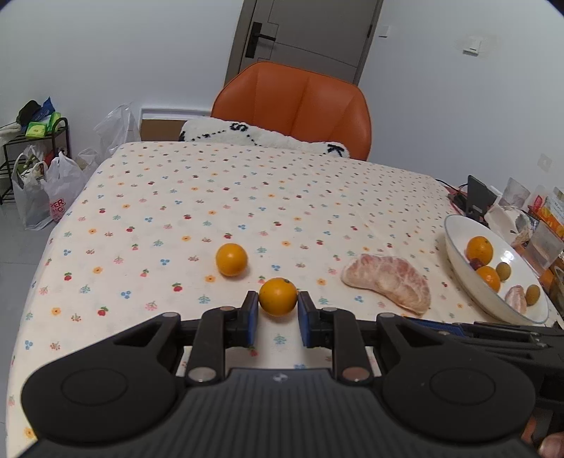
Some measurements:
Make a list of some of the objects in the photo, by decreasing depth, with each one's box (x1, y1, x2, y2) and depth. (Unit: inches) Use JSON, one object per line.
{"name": "gray door", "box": [239, 0, 378, 82], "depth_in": 52.1}
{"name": "white light switch", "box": [377, 25, 390, 38], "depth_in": 49.3}
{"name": "white plastic bag", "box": [75, 148, 104, 181], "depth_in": 46.1}
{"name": "white plastic bag", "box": [94, 105, 141, 160], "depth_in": 44.5}
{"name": "white plastic bag", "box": [41, 153, 86, 221], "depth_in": 37.1}
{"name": "orange leather chair", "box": [211, 62, 372, 160], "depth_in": 29.7}
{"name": "black white fluffy cloth", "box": [179, 117, 350, 158], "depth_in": 26.0}
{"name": "white bowl", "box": [444, 215, 548, 325], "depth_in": 12.5}

